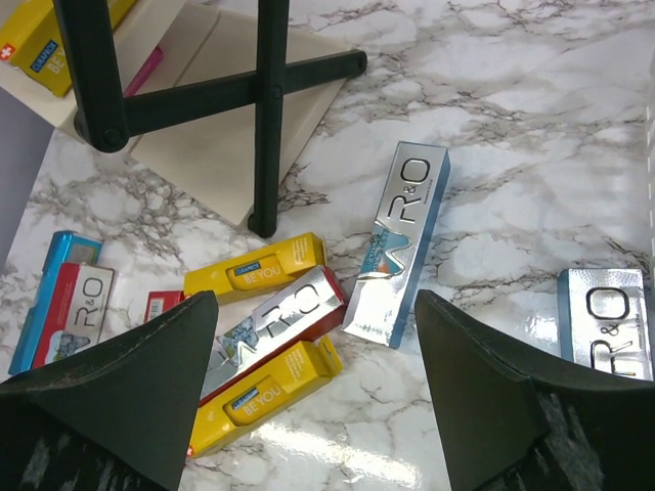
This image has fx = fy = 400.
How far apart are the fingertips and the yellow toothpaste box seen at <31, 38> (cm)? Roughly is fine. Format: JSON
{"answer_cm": 25}
